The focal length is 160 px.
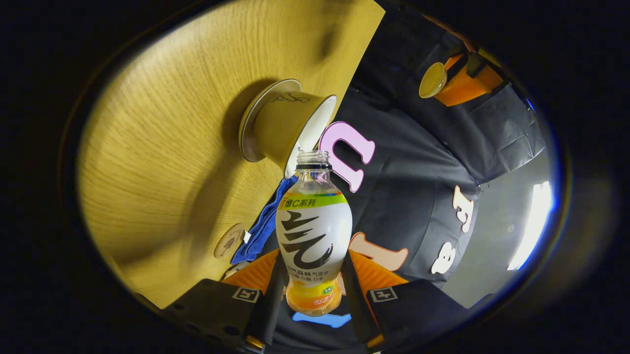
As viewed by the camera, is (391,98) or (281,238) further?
(391,98)

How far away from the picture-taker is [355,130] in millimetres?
772

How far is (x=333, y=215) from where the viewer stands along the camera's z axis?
10.2 cm

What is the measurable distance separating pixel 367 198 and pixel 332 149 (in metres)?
0.308

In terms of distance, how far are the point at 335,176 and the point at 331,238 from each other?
2.052ft

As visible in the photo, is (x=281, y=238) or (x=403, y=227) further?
(x=403, y=227)

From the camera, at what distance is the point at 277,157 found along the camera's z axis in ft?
0.269

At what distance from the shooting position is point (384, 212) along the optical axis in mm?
680

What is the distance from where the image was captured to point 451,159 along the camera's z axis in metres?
0.752

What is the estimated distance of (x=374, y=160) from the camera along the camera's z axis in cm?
74.1

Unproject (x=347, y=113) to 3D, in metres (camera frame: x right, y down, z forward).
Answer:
(0.169, -0.416, 0.772)

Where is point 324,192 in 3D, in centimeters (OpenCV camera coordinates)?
(0.6, 0.9, 10.8)

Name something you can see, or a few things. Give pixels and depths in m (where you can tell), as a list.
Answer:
- teacup (284, 125): 0.074 m
- water bottle (313, 231)

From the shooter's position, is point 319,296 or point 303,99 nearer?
point 303,99

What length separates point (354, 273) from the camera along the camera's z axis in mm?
92

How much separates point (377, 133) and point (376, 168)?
227mm

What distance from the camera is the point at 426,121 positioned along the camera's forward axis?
72.8cm

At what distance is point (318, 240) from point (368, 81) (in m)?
0.985
